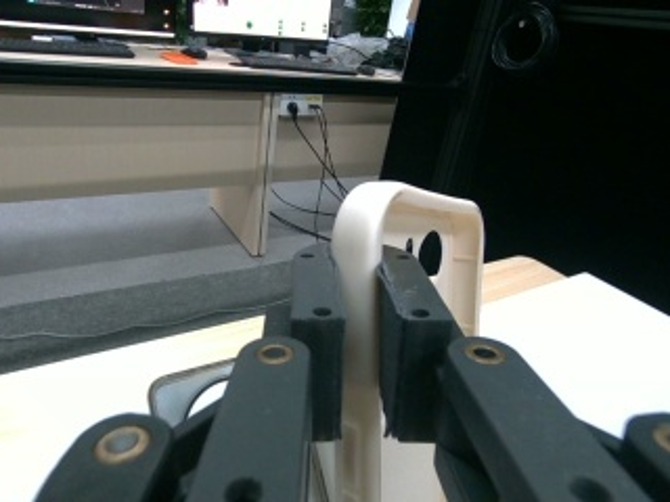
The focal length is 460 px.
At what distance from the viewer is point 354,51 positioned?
191.8cm

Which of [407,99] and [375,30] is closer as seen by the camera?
[407,99]

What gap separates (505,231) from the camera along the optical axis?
56.35 inches

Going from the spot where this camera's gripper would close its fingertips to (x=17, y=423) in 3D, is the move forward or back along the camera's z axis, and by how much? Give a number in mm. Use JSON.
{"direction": "forward", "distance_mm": 231}

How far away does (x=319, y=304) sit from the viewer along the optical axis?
0.083 m

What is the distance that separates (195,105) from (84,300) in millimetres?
764

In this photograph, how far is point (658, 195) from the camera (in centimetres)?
108.4

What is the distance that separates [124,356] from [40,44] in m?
1.332

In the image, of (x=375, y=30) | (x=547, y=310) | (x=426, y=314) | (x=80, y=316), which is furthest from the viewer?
(x=375, y=30)

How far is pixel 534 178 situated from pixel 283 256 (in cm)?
103.8

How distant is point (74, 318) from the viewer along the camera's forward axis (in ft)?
4.685

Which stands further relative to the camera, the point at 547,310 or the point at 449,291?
the point at 547,310

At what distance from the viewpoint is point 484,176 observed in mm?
1464

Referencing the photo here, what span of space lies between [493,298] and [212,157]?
1.257 m

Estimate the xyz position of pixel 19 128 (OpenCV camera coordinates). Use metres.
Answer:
(-0.929, -0.361, 1.288)

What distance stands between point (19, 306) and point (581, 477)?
69.45 inches

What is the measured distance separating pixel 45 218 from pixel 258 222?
3.276ft

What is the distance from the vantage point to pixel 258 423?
0.056 m

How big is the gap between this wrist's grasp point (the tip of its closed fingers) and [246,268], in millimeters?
1756

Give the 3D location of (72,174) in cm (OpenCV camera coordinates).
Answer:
(-84.7, -24.6, 141.9)

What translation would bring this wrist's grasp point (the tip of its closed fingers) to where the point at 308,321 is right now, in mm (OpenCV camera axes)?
(-9, 5, -35)

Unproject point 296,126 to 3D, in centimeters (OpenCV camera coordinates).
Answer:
(-14.4, -45.9, 167.3)

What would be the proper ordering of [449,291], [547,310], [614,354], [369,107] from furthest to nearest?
[369,107] > [547,310] > [614,354] > [449,291]

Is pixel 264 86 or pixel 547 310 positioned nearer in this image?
pixel 547 310

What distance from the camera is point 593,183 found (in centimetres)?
119.8

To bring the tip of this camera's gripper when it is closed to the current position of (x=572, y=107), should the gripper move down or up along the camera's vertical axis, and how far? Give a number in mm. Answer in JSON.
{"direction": "up", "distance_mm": 384}

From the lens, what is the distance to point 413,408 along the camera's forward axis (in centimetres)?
8.1
